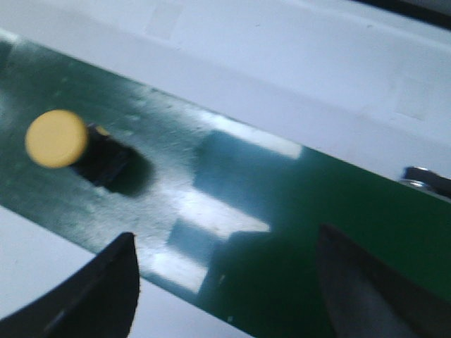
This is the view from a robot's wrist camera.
<question>Does the end effector need a leftward or rightward shift to align with the round yellow button?
A. left
B. right</question>
<answer>A. left</answer>
<question>Going 20 cm along the direction the fingers point: short of the round yellow button still?
A. No
B. Yes</question>
<answer>A. No</answer>
<question>Tell me the up/down offset of the round yellow button relative to the end effector's line of sight in the wrist image. [centimeters]</question>
<answer>Up by 0.8 cm</answer>
